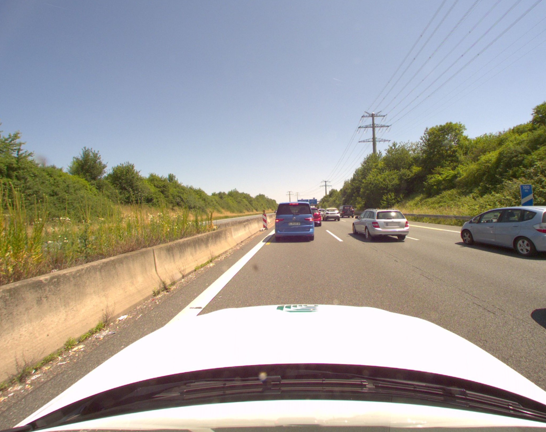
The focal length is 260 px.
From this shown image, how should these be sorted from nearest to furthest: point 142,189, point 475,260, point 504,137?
point 475,260, point 504,137, point 142,189

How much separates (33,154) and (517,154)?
4761cm

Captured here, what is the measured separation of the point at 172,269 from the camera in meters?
5.74

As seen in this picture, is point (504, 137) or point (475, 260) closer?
point (475, 260)

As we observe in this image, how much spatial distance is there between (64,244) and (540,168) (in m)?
25.7

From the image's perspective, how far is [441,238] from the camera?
445 inches

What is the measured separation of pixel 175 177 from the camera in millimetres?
81139

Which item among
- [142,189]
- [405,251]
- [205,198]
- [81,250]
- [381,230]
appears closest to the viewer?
[81,250]

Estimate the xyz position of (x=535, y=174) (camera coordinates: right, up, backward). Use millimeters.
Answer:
(18891, 2926, -16795)

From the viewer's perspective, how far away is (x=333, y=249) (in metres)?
9.39

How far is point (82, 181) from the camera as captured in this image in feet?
119

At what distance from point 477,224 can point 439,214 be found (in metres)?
15.0

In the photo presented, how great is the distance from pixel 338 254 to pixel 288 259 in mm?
1770

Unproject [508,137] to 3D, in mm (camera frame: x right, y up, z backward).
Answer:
(26417, 8650, -26289)

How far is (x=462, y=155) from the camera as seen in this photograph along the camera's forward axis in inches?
1238

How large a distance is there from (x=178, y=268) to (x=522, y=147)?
28.6 metres

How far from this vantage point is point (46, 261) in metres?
3.81

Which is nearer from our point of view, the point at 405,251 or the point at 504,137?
the point at 405,251

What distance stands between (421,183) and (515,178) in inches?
829

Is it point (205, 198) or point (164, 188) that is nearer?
point (164, 188)

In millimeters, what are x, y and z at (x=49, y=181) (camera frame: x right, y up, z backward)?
(-24313, 3799, -30254)

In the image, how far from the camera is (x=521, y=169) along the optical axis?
19030mm

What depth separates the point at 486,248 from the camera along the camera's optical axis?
849 cm
